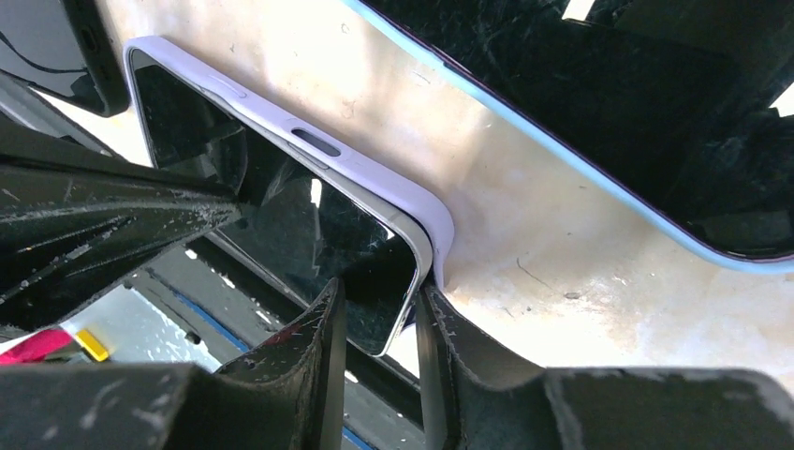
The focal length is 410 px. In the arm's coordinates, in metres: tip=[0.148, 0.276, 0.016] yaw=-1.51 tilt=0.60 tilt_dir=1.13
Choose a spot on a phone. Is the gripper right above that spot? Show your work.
Phone: pixel (340, 220)
Going straight down, the gripper lands at: (386, 283)
Gap right in the picture ≈ -0.012 m
Gap up in the picture ≈ 0.028 m
Picture right, in the arm's axes = (cos(yaw), sin(yaw)) = (cos(-1.51), sin(-1.51)) = (0.061, -0.998)
Picture up, in the arm's axes = (-sin(yaw), cos(yaw)) = (0.998, 0.061)
Move = gap right × picture right + gap up × picture up = -0.012 × (0.061, -0.998) + 0.028 × (0.998, 0.061) = (0.027, 0.014) m
Goal = tip + move = (0.148, 0.276) + (0.027, 0.014) = (0.175, 0.290) m
Length of the move = √(0.027² + 0.014²) = 0.030 m
Lined up (within 0.02 m)? 0.030 ≥ 0.02, so no
